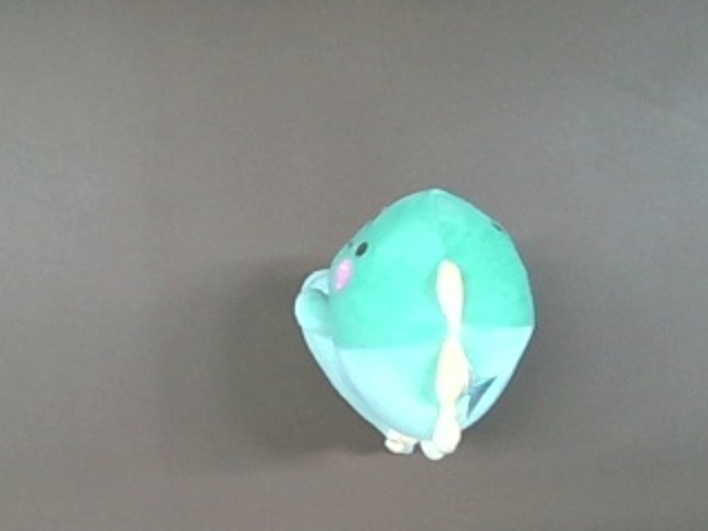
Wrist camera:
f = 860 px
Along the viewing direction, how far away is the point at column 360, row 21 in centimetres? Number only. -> 60.1
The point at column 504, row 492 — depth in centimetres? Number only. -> 60.2
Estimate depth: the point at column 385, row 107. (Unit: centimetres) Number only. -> 60.1
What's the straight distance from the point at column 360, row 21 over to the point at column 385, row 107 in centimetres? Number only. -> 6.0
